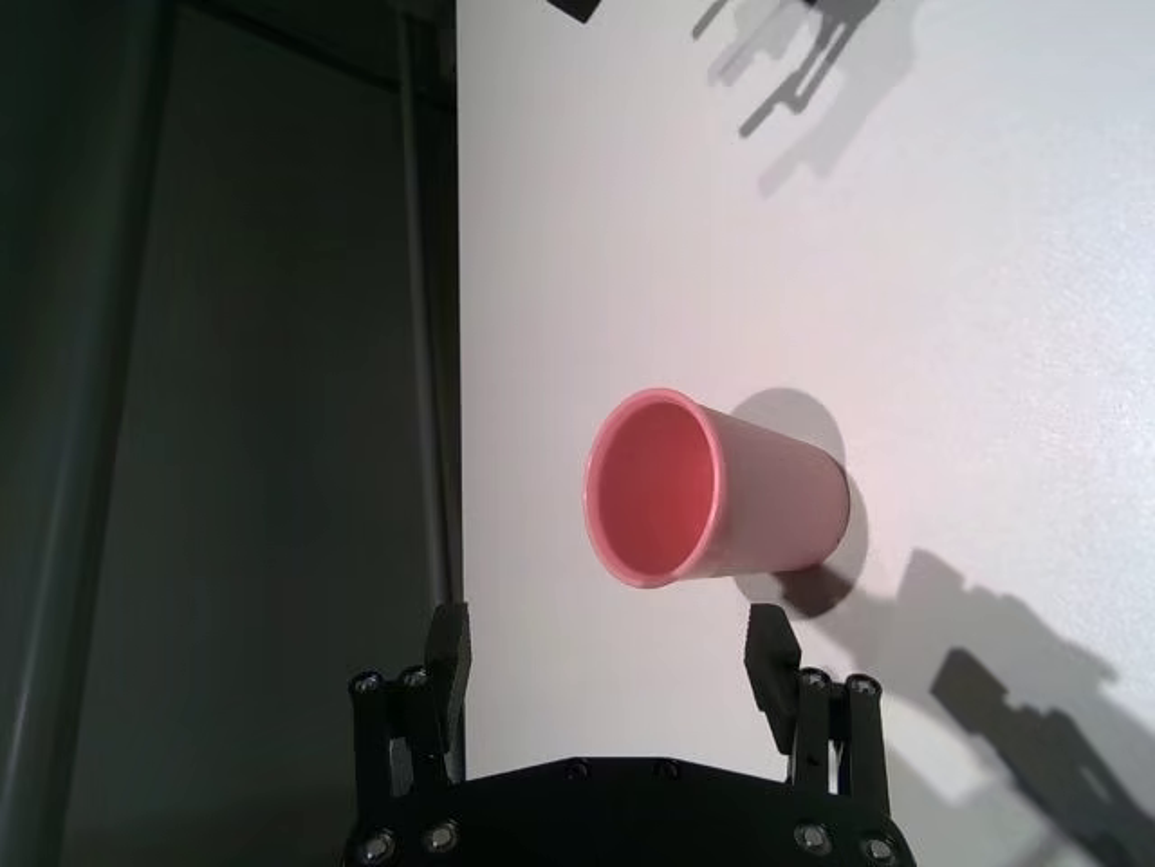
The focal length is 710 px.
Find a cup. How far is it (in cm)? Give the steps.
Pixel: (668, 524)
Edges: (584, 497), (838, 465)
Apparent size = sqrt((838 - 584)**2 + (497 - 465)**2) = 256 px
Actual size ~ 9.7 cm
Distance from the camera = focal length * actual size / apparent size = 710 * 9.7 / 256 = 26.9 cm
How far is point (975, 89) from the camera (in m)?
0.248
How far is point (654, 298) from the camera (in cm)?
37.5
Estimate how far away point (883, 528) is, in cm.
25.3
